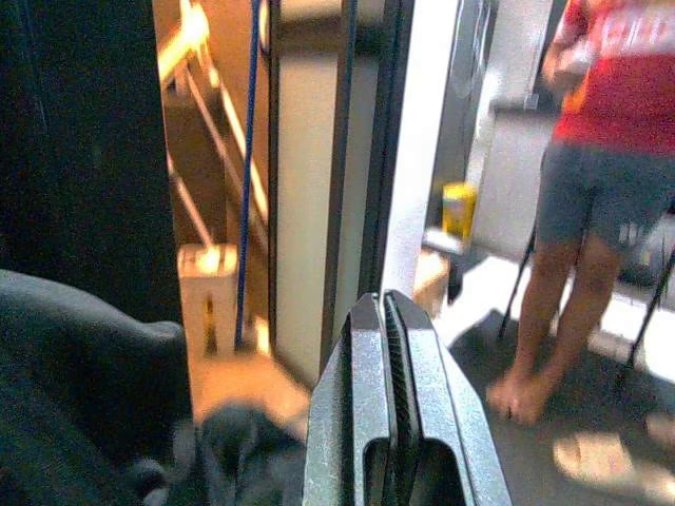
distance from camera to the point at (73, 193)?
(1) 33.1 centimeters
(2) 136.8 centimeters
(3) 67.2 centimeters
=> 1
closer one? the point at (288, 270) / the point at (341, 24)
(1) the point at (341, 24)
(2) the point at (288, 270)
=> 1
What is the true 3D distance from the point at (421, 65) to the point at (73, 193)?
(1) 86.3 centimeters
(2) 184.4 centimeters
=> 1
